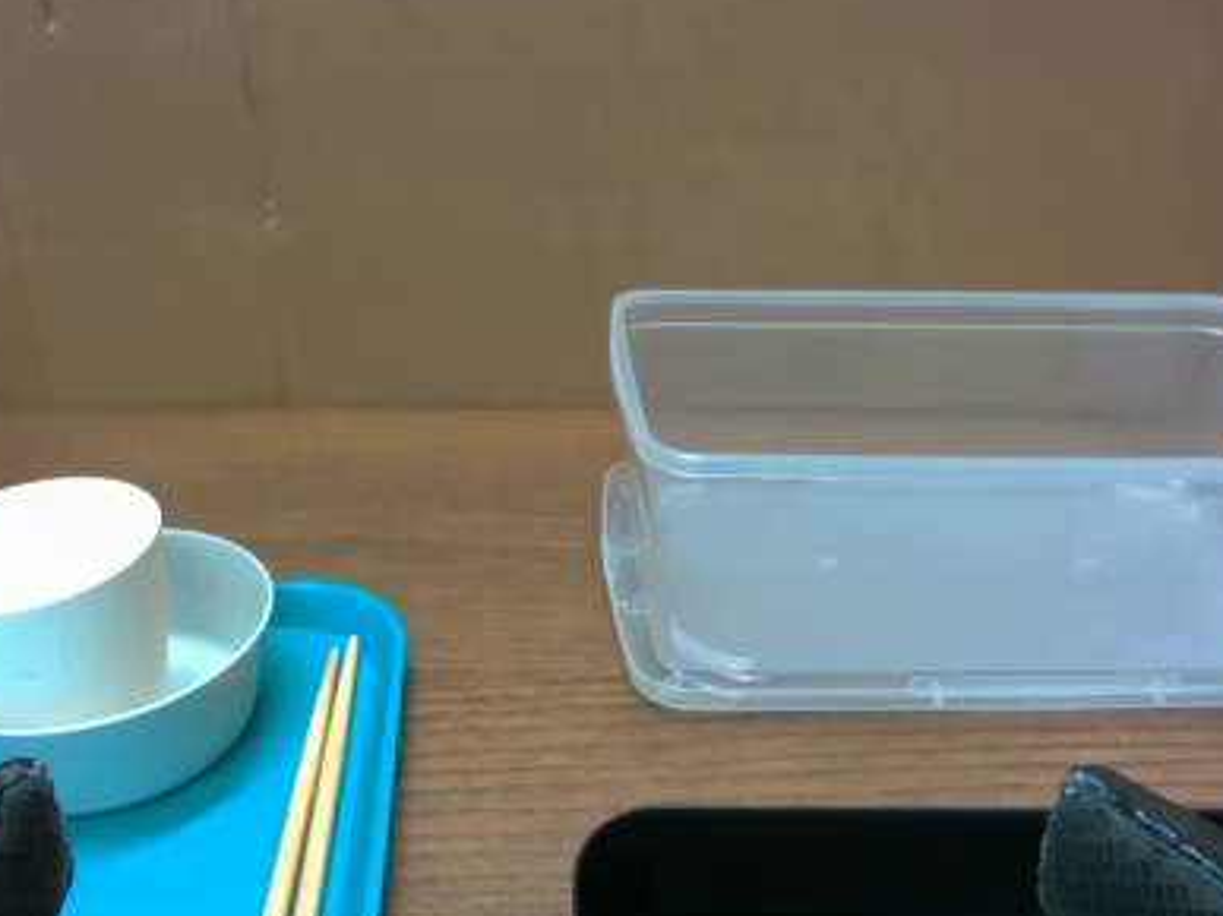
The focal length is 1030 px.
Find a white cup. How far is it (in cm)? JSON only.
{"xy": [30, 573], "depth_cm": 31.5}
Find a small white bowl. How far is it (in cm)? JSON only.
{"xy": [127, 756], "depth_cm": 32.1}
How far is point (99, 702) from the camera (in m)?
0.32
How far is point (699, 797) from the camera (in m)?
0.34
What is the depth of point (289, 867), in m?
0.31
